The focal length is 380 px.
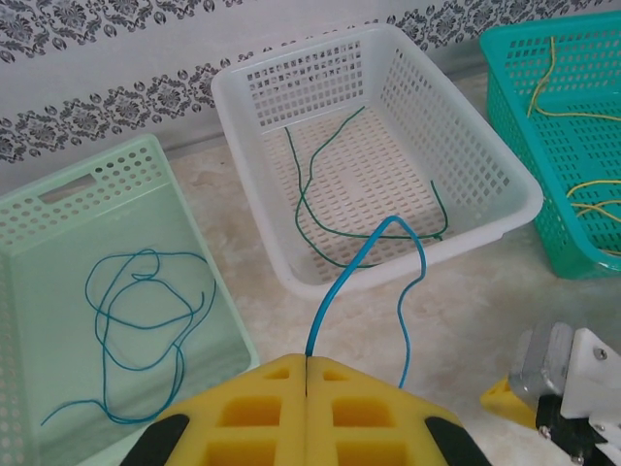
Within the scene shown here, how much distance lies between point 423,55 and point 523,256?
269mm

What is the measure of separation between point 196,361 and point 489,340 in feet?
1.01

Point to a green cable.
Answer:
(299,170)

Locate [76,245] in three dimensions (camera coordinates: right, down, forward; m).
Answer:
(-0.301, 0.012, 0.500)

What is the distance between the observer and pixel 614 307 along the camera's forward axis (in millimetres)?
397

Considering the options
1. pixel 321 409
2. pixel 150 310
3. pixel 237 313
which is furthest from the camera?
pixel 150 310

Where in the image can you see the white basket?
(456,238)

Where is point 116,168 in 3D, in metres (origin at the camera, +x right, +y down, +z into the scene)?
(-0.239, -0.087, 0.485)

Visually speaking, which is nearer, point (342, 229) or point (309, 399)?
point (309, 399)

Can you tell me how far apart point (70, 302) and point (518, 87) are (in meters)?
0.66

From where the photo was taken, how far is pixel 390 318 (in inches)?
16.29

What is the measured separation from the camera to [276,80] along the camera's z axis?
52.0 centimetres

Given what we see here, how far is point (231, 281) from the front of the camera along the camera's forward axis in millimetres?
454

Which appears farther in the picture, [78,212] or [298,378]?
[78,212]

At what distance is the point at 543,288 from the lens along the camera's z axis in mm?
414

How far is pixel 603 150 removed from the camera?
1.621 ft

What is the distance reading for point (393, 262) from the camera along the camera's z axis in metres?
0.33

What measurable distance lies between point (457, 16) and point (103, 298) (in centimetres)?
62.0

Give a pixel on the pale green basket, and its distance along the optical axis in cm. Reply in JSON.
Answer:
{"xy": [30, 223], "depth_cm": 48.3}

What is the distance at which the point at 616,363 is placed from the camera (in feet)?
0.59
